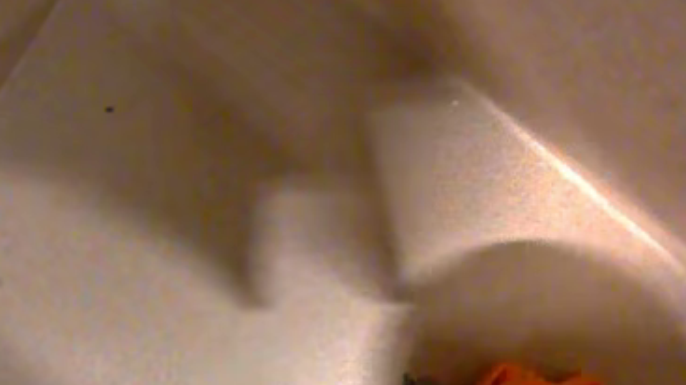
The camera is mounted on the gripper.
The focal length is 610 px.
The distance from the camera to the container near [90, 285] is 11.5 cm.
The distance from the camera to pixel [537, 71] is 10.6 cm.
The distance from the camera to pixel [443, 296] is 11.6 cm.
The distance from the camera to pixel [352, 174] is 11.1 cm.
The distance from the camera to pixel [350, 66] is 10.8 cm.
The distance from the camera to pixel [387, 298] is 11.6 cm.
